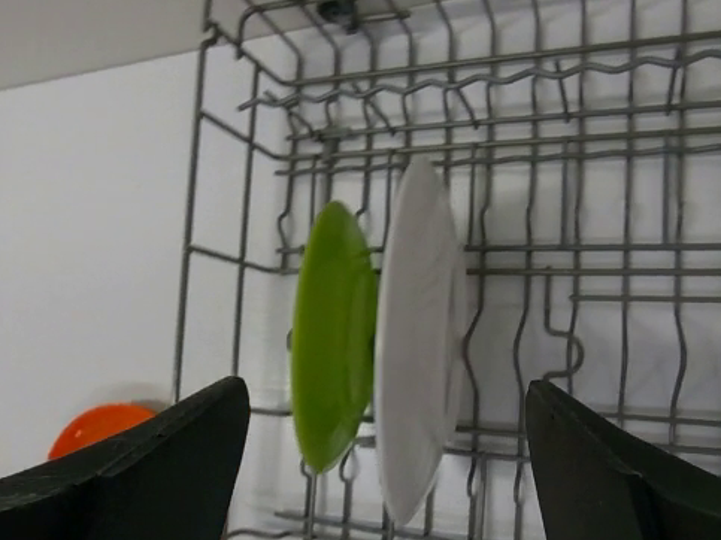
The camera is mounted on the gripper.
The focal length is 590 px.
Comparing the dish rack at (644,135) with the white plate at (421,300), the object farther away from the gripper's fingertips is the dish rack.
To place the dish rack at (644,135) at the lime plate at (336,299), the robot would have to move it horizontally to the left in the image.
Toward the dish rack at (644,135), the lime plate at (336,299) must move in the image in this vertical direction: up.
